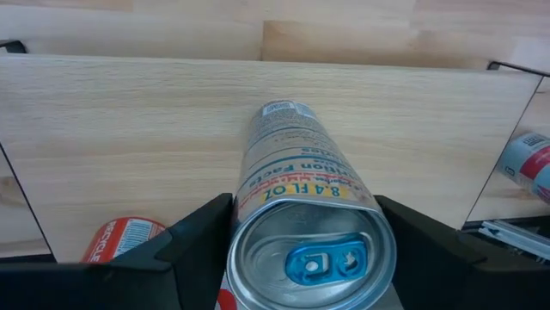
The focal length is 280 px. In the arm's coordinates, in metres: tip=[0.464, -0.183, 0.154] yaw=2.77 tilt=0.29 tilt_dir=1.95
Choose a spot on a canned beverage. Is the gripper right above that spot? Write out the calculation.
Canned beverage: at (312, 255)
Where the gripper would land: (303, 206)
Error right in the image ≈ -0.006 m (measured in the arm's xy plane; from this camera angle, the point appears right of the landing spot)
Error up in the image ≈ 0.008 m (measured in the arm's xy plane; from this camera angle, the point appears below the landing spot)
Image right, in the arm's axes = (cos(yaw), sin(yaw)) = (cos(2.77), sin(2.77)) = (-0.932, 0.363)
Image up, in the arm's axes = (-sin(yaw), cos(yaw)) = (-0.363, -0.932)
Move = error right × image right + error up × image up = -0.006 × (-0.932, 0.363) + 0.008 × (-0.363, -0.932) = (0.003, -0.010) m
Target = tip + move = (0.464, -0.183) + (0.003, -0.010) = (0.467, -0.193) m
Length of the move = √(0.003² + (-0.010)²) = 0.010 m
Lined up (within 0.02 m)? 0.010 < 0.02, so yes
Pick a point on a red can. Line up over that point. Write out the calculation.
Red can: at (126, 232)
Where the gripper would land: (303, 206)
Error right in the image ≈ -0.108 m
Error up in the image ≈ -0.079 m
Image right, in the arm's axes = (cos(yaw), sin(yaw)) = (cos(2.77), sin(2.77)) = (-0.932, 0.363)
Image up, in the arm's axes = (-sin(yaw), cos(yaw)) = (-0.363, -0.932)
Move = error right × image right + error up × image up = -0.108 × (-0.932, 0.363) + (-0.079) × (-0.363, -0.932) = (0.129, 0.034) m
Target = tip + move = (0.464, -0.183) + (0.129, 0.034) = (0.593, -0.149) m
Length of the move = √(0.129² + 0.034²) = 0.133 m
Lined up to begin with (within 0.02 m)? 0.133 ≥ 0.02, so no
